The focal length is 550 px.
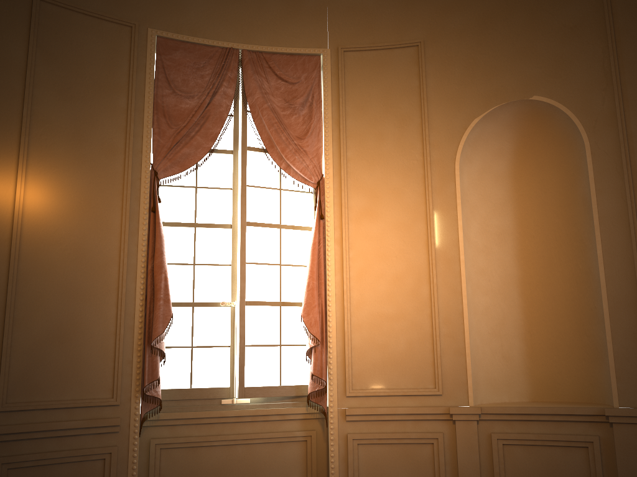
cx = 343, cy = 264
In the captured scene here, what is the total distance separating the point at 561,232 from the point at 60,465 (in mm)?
3862

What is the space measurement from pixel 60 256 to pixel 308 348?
70.9 inches

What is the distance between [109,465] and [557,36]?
4.36 metres

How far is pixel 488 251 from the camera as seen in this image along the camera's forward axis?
14.4 feet

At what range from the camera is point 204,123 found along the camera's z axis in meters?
4.22

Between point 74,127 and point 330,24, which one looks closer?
point 74,127

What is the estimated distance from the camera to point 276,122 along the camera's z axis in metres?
4.38

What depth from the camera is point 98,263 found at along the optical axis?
3.77 m

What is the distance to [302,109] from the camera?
4429mm

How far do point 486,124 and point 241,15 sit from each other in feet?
7.14

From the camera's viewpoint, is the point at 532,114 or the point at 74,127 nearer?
the point at 74,127

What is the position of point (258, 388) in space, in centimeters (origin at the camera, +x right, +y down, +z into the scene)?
(-63, 93, 409)

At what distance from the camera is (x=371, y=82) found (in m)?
4.49

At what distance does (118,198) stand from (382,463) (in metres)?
2.67

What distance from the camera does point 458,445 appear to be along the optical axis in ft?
12.6

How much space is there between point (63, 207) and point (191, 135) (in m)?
1.05

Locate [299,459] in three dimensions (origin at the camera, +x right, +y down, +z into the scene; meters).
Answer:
(-0.34, 1.49, 4.18)

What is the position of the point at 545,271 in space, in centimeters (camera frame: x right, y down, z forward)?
(158, 6, 432)

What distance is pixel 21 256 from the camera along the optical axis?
3517mm

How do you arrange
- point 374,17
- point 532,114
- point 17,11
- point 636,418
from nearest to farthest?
point 636,418 → point 17,11 → point 532,114 → point 374,17

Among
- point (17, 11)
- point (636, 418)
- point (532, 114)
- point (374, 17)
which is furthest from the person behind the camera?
point (374, 17)

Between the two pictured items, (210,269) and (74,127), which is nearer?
(74,127)

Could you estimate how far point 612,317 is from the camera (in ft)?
12.0
